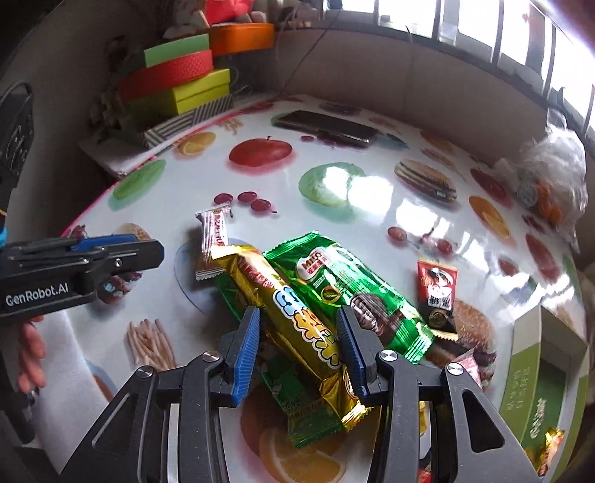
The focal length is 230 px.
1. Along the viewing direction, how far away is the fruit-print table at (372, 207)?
21.8 cm.
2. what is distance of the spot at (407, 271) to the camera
17.3 cm.
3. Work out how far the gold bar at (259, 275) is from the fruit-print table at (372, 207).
14.3 cm.
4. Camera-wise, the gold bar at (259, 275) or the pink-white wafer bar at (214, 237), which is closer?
The gold bar.
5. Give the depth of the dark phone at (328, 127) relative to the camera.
32.4 cm.
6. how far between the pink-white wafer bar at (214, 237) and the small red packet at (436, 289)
17.5 cm.
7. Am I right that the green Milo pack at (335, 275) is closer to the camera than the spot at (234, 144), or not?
Yes.
